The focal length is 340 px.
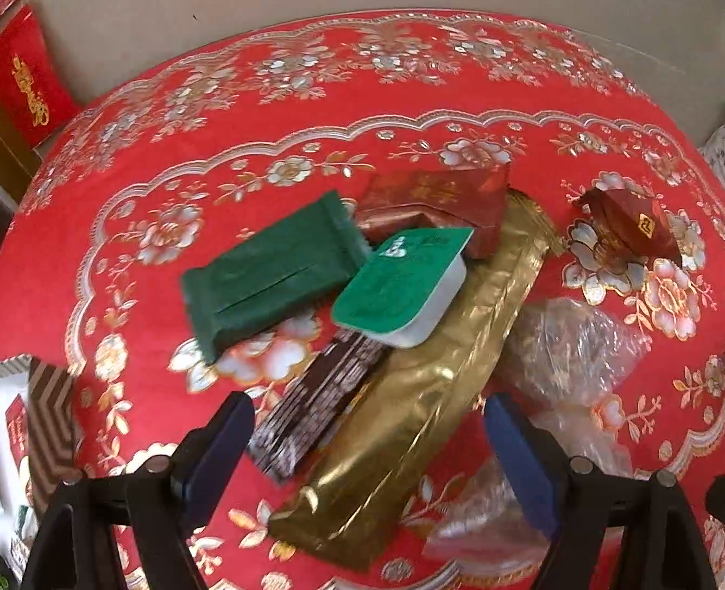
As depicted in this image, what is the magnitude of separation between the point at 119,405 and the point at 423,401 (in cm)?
15.4

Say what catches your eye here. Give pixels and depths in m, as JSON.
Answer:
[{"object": "long gold packet", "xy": [428, 392], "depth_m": 0.105}, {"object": "red packet", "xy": [439, 197], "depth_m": 0.136}, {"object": "green packet", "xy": [270, 278], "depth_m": 0.146}, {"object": "green-lidded cup", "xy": [401, 289], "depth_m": 0.117}, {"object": "dark bar", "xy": [319, 409], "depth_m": 0.123}]

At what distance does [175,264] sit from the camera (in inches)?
6.69

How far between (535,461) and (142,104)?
0.454 meters

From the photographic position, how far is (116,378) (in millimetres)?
142

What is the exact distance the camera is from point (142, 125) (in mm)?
252

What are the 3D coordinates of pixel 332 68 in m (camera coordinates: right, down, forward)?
(-0.029, -0.211, 0.259)

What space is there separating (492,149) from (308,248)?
14.4cm

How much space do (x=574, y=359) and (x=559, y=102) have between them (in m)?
0.250

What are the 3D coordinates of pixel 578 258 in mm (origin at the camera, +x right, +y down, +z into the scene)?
(121, -22, 158)

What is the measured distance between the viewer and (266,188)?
0.190 m

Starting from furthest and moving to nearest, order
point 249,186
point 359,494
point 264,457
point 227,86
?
point 227,86 > point 249,186 > point 264,457 > point 359,494

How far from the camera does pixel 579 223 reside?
0.169 metres

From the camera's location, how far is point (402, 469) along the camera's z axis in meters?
0.099

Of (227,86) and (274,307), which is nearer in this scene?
(274,307)

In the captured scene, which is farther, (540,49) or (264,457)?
(540,49)

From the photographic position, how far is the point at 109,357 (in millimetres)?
147

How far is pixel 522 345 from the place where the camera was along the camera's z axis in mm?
119
